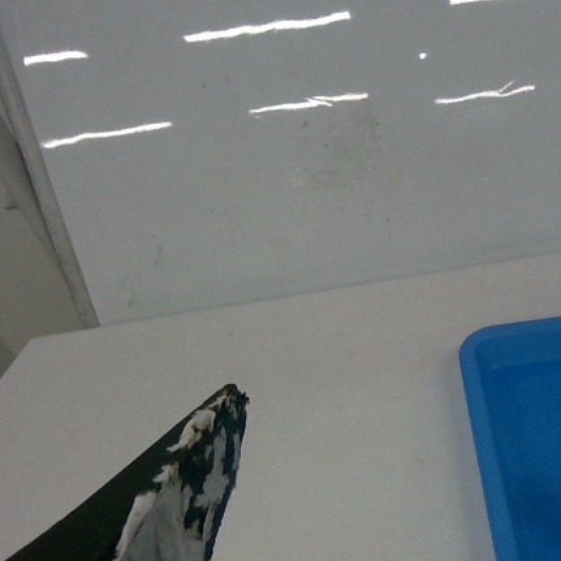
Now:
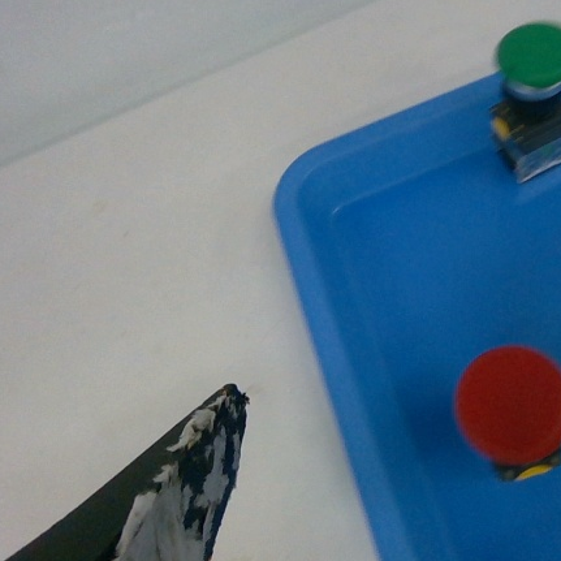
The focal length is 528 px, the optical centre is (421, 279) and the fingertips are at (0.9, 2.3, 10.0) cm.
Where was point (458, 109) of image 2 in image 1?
out of view
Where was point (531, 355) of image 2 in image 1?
out of view
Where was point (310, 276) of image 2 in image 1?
[477, 395]
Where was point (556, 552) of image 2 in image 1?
out of view
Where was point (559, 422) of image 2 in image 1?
out of view
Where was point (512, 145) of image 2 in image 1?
out of view
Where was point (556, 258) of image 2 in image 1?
out of view
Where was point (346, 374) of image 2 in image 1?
[493, 458]
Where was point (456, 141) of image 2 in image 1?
out of view
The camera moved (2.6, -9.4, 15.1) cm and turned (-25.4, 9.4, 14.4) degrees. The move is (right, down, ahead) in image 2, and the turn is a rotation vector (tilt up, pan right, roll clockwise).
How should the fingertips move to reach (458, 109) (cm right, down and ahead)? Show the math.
Same point in image 1: out of view, so can't triangulate
Depth ≈ 28.4 cm
Right of the camera = (x − centre x) × depth ÷ focal length = (458 − 421) × 28.4 ÷ 528 = 2.0 cm
Down from the camera = (y − centre y) × depth ÷ focal length = (109 − 279) × 28.4 ÷ 528 = -9.1 cm
Offset = (right, down, depth) − fingertips = (2.0, -9.1, 28.4) − (0.9, 2.3, 10.0) = (1.1, -11.4, 18.4) cm
Between the fingers? no
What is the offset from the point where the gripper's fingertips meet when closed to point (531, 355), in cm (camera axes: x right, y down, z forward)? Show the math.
Same point in image 1: out of view, so can't triangulate
Depth ≈ 16.9 cm
Right of the camera = (x − centre x) × depth ÷ focal length = (531 − 421) × 16.9 ÷ 528 = 3.5 cm
Down from the camera = (y − centre y) × depth ÷ focal length = (355 − 279) × 16.9 ÷ 528 = 2.4 cm
Offset = (right, down, depth) − fingertips = (3.5, 2.4, 16.9) − (0.9, 2.3, 10.0) = (2.6, 0.1, 6.9) cm
Between the fingers? no
